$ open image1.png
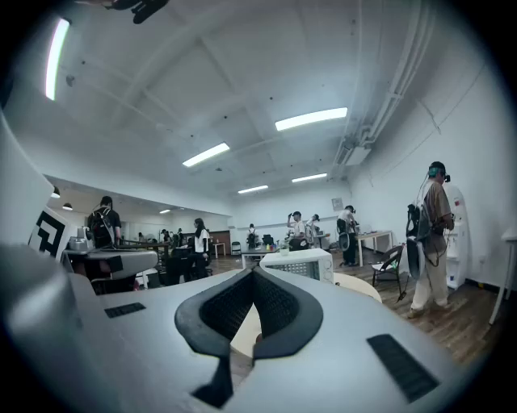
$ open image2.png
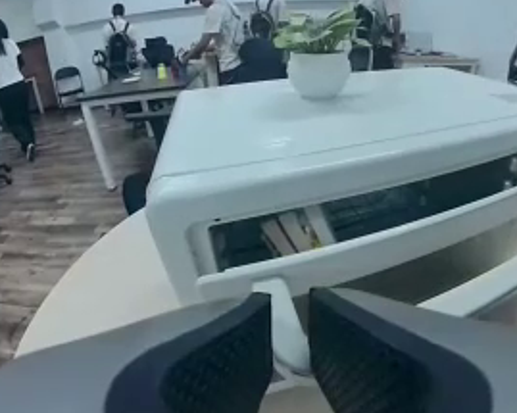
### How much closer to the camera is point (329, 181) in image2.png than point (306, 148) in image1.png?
3.05 metres

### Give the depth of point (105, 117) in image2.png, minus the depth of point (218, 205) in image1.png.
-1.17 metres

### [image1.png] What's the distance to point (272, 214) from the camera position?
5.24 metres

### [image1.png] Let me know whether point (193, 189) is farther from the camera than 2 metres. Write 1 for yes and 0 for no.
1

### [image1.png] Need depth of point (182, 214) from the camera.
5.04 metres

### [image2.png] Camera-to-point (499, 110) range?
0.19 metres

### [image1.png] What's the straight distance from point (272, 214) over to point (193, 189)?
3.27 metres

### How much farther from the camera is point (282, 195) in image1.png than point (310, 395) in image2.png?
4.95 metres

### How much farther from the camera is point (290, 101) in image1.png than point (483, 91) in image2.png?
1.68 metres

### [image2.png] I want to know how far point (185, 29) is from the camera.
3.74 metres

